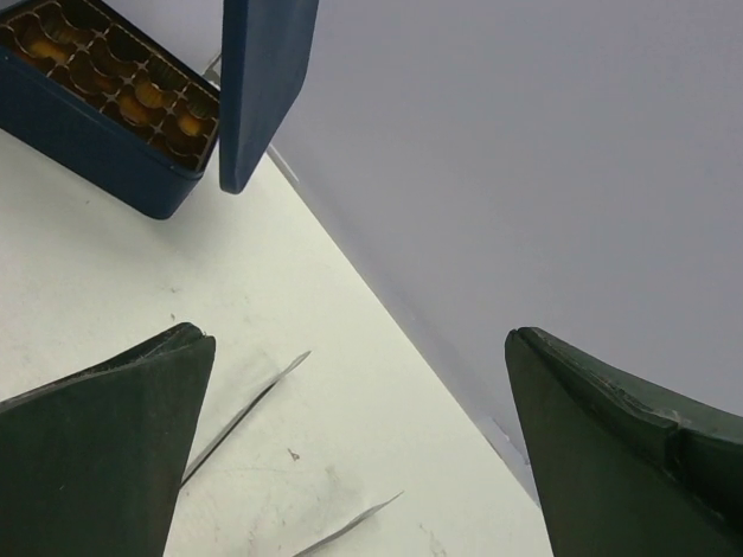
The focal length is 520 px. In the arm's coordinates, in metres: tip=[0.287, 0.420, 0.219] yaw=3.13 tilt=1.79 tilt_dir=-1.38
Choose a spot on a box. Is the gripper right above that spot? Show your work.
Box: pixel (61, 102)
Going straight down, the gripper lands: below the image
Error right in the image ≈ -0.163 m
Error up in the image ≈ 0.269 m
Image right, in the arm's axes = (cos(yaw), sin(yaw)) = (cos(3.13), sin(3.13)) = (-1.000, 0.012)
Image up, in the arm's axes = (-sin(yaw), cos(yaw)) = (-0.012, -1.000)
Move = error right · image right + error up · image up = -0.163 · (-1.000, 0.012) + 0.269 · (-0.012, -1.000) = (0.160, -0.271) m
New position = tip + move = (0.287, 0.420) + (0.160, -0.271) = (0.447, 0.149) m
Length of the move = √(0.160² + (-0.271)²) = 0.315 m
Lined up (within 0.02 m)? 0.315 ≥ 0.02, so no
